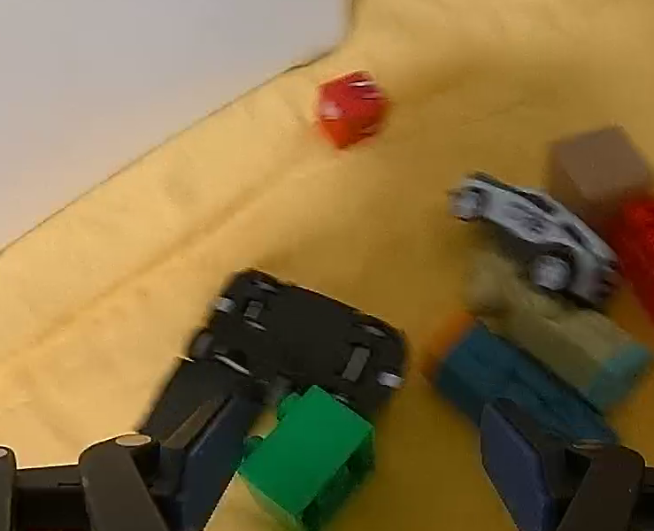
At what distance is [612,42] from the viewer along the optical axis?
0.901 feet

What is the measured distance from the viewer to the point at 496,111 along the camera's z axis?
0.866 feet

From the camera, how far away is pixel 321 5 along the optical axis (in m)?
0.29

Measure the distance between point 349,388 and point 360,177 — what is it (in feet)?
0.32

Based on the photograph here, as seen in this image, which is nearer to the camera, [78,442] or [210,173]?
[78,442]

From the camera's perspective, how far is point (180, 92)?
27.3cm

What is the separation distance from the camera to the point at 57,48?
218mm

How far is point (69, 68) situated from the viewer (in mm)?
228

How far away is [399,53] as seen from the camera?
0.30 metres

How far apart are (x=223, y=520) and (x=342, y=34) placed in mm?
232

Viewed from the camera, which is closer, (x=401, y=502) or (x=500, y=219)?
(x=401, y=502)

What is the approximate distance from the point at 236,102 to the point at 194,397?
15.8 centimetres

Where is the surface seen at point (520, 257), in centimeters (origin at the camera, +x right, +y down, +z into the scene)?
(5.9, -0.3, 19.5)

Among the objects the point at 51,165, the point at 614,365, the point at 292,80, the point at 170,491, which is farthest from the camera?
the point at 292,80

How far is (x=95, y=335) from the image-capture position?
224 mm

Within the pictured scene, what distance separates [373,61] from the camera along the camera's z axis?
0.30 m

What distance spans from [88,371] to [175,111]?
12.1 centimetres

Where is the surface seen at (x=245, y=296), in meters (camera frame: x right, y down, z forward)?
(-0.026, 0.010, 0.209)

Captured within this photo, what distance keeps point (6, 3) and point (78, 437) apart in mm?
147

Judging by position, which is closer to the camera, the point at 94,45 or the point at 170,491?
the point at 170,491

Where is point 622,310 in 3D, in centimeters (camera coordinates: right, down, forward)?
(9.5, 1.5, 19.8)

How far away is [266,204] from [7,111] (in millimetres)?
107

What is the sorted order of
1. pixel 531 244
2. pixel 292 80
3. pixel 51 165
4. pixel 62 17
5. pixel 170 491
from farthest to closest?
pixel 292 80 > pixel 51 165 > pixel 62 17 > pixel 531 244 > pixel 170 491
